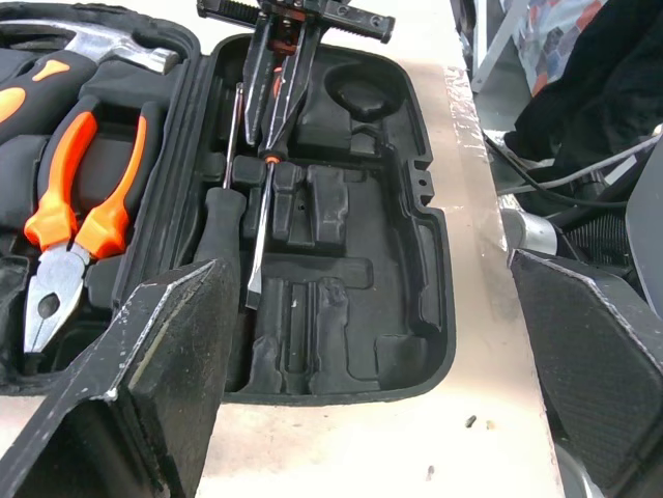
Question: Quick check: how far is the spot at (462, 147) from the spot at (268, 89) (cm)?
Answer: 14.6 centimetres

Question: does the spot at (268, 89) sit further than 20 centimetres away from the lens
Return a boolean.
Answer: true

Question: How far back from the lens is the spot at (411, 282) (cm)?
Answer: 21.6 centimetres

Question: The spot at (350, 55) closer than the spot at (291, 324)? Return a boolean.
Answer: false

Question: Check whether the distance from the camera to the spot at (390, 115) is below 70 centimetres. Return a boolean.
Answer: true

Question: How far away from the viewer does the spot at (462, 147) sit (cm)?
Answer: 29.9 centimetres

